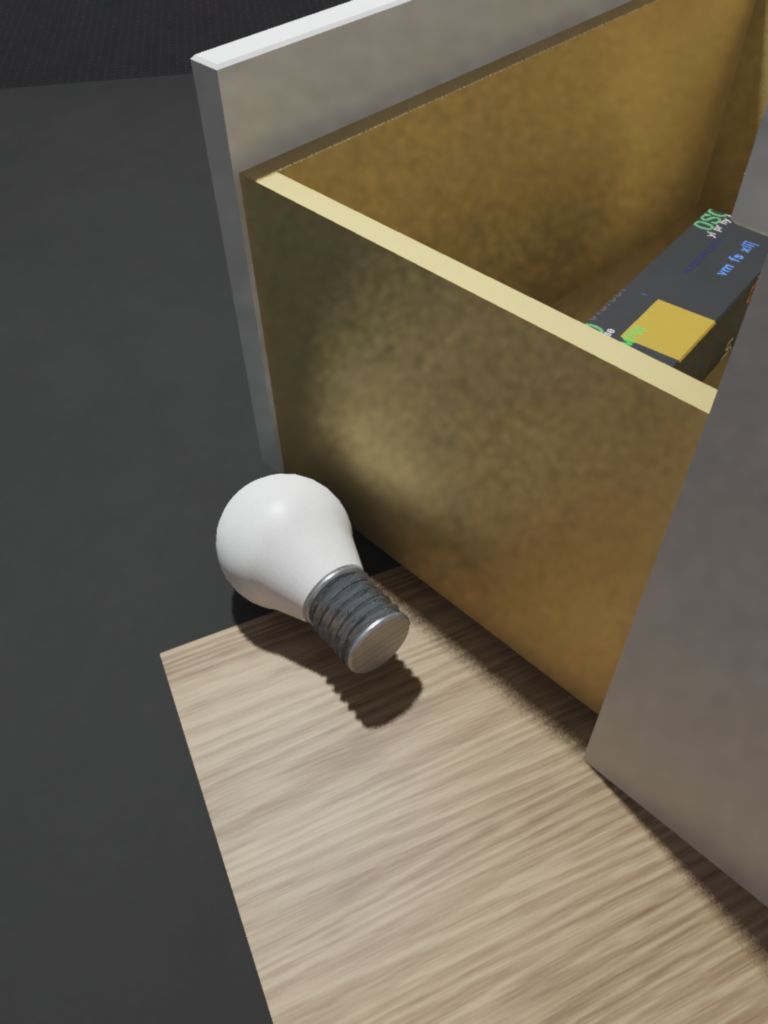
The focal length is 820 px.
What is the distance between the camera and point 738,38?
40.9 cm

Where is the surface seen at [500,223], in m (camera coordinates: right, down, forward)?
(0.049, -0.121, 0.344)

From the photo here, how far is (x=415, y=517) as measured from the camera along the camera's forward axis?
0.283 meters

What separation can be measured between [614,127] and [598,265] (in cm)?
7.5

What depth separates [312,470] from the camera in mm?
321

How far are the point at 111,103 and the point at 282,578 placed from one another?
19.94 inches

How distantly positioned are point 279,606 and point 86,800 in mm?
85

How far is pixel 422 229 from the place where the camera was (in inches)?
12.18

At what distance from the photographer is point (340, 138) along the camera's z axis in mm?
260

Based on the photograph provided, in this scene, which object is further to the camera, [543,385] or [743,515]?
[543,385]

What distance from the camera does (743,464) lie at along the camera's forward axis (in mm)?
156

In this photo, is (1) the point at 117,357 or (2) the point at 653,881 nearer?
(2) the point at 653,881

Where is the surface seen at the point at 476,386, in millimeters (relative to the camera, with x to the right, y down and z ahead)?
(25, -34, 220)

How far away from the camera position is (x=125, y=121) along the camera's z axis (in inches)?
23.46

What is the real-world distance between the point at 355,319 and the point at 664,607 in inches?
4.71

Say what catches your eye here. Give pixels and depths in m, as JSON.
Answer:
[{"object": "bulb", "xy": [308, 567], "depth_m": 0.270}]

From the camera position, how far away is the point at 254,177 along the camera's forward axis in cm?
24.4

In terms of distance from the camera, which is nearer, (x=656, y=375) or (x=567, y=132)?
(x=656, y=375)
